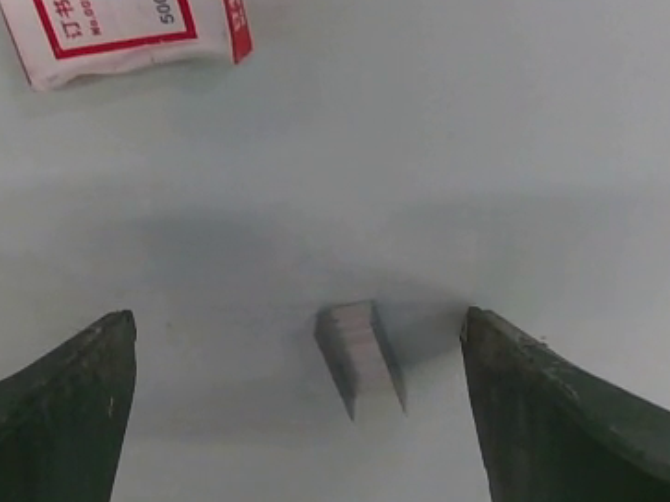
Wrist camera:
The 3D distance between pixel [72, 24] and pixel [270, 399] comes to 9.3 cm.
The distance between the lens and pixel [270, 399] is 16.8 cm.
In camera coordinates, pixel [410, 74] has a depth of 12.2 cm.
